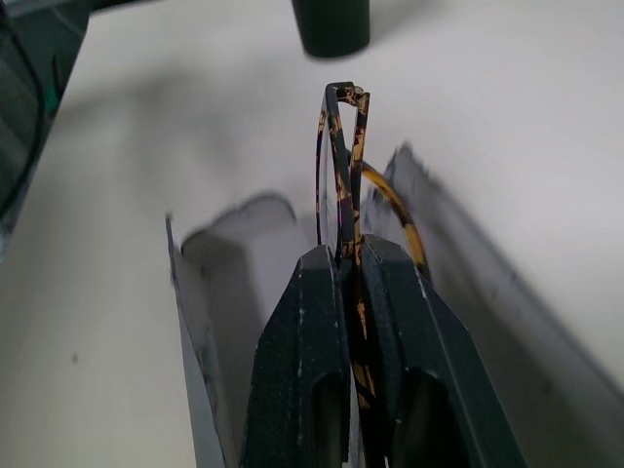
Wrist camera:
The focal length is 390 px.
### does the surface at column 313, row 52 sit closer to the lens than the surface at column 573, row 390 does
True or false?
false

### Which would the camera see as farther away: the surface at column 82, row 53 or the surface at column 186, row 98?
the surface at column 82, row 53

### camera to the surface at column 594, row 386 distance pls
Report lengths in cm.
approximately 12.2 cm

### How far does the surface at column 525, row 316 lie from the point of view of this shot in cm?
approximately 14.3 cm

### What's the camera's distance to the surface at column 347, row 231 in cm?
approximately 8.3 cm

